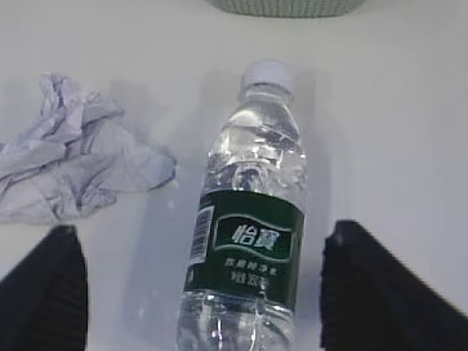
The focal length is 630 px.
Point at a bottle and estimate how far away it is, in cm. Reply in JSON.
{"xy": [236, 320], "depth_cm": 31.0}
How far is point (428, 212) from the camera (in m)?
0.382
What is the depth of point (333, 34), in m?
0.450
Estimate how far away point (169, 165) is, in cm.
40.8
